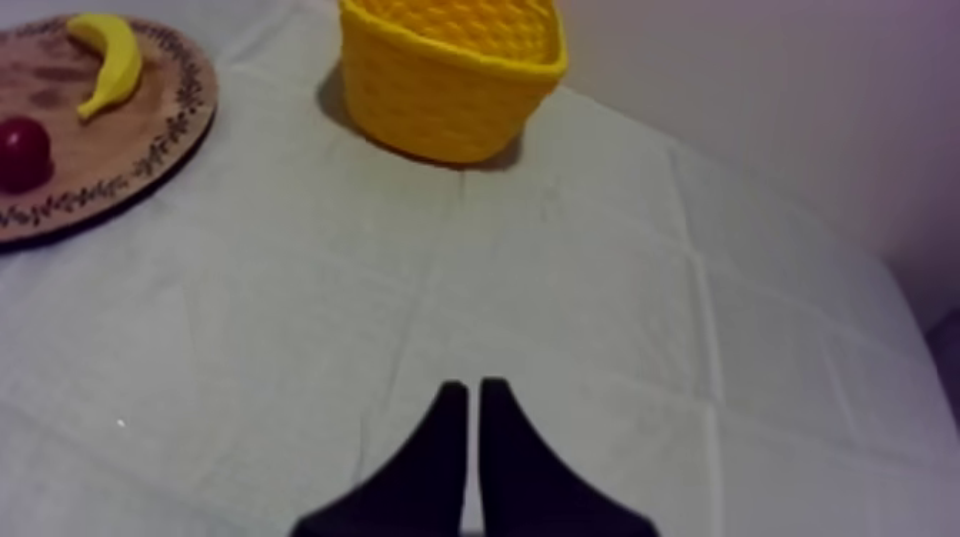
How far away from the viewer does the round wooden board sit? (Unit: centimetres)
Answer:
29.8
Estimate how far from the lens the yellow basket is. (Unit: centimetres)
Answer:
36.5
